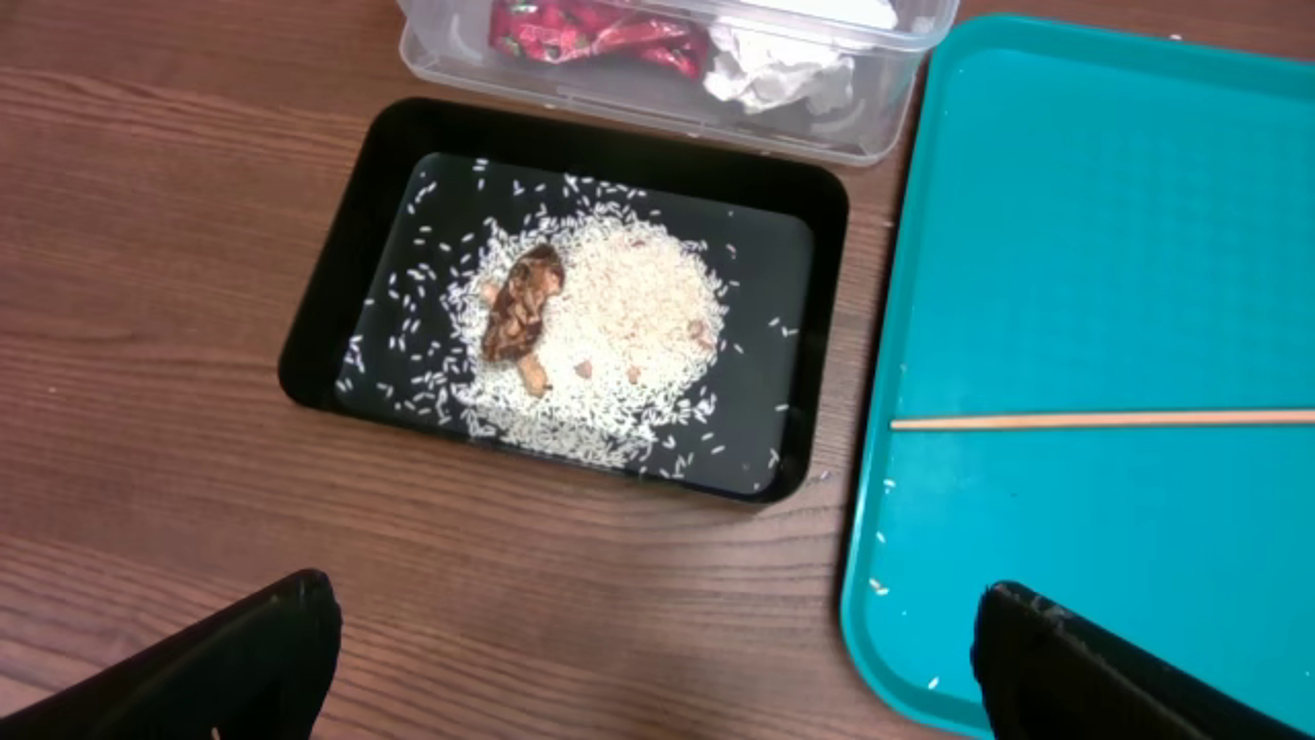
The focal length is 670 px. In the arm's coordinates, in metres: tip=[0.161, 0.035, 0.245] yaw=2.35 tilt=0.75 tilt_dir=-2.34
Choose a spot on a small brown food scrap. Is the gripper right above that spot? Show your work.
Small brown food scrap: at (537, 278)
Going straight down, the gripper lands at: (664, 585)
Offset right in the image: about -0.071 m
Offset up in the image: about 0.160 m
Image right, in the arm's axes = (cos(yaw), sin(yaw)) = (cos(2.35), sin(2.35)) = (-0.703, 0.711)
Image up, in the arm's axes = (-sin(yaw), cos(yaw)) = (-0.711, -0.703)
Move = offset right * image right + offset up * image up = -0.071 * (-0.703, 0.711) + 0.160 * (-0.711, -0.703) = (-0.064, -0.163) m
Goal = tip + move = (0.161, 0.035) + (-0.064, -0.163) = (0.097, -0.128) m
Distance to move = sqrt((-0.064)^2 + (-0.163)^2) = 0.175 m
Lined up (within 0.02 m)? 0.175 >= 0.02, so no
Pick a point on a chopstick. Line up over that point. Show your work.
Chopstick: at (1157, 414)
Going straight down, the gripper lands at: (664, 585)
Offset right in the image: about 0.262 m
Offset up in the image: about 0.089 m
Image right, in the arm's axes = (cos(yaw), sin(yaw)) = (cos(2.35), sin(2.35)) = (-0.703, 0.711)
Image up, in the arm's axes = (-sin(yaw), cos(yaw)) = (-0.711, -0.703)
Move = offset right * image right + offset up * image up = 0.262 * (-0.703, 0.711) + 0.089 * (-0.711, -0.703) = (-0.247, 0.124) m
Goal = tip + move = (0.161, 0.035) + (-0.247, 0.124) = (-0.086, 0.159) m
Distance to move = sqrt((-0.247)^2 + 0.124^2) = 0.276 m
Lined up before the move (within 0.02 m)? 0.276 >= 0.02, so no
